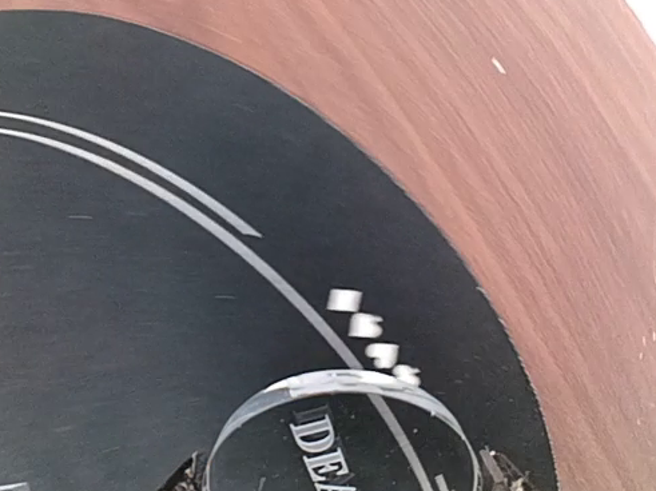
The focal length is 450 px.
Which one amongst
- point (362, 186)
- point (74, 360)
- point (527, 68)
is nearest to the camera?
point (74, 360)

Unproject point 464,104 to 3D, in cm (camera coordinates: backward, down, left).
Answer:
(-16.6, -5.5, -5.3)

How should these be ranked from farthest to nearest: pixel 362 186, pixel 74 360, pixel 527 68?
1. pixel 527 68
2. pixel 362 186
3. pixel 74 360

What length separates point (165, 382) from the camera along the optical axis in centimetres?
12.8

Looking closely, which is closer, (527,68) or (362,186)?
(362,186)

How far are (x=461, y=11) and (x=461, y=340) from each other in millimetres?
139

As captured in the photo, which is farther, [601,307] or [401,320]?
[601,307]

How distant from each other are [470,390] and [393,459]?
0.07 meters

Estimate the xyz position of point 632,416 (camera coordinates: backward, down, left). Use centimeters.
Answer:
(-16.2, 7.8, -13.7)

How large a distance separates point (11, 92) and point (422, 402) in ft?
0.55

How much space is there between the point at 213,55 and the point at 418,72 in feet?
0.26

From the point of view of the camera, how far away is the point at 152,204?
0.14 m

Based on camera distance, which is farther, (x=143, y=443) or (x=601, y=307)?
(x=601, y=307)

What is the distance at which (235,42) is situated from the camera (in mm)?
152

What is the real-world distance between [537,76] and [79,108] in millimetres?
186

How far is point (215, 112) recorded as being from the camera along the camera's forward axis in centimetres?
14.4

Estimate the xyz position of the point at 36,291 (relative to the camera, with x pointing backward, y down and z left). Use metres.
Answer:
(-0.124, 0.015, 0.093)

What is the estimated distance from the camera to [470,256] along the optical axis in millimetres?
156

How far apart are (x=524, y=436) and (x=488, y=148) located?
11.1 cm

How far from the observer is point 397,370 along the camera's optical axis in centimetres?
14.2

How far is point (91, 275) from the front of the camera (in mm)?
129

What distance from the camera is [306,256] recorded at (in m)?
0.14

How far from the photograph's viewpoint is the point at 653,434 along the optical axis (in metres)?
0.16
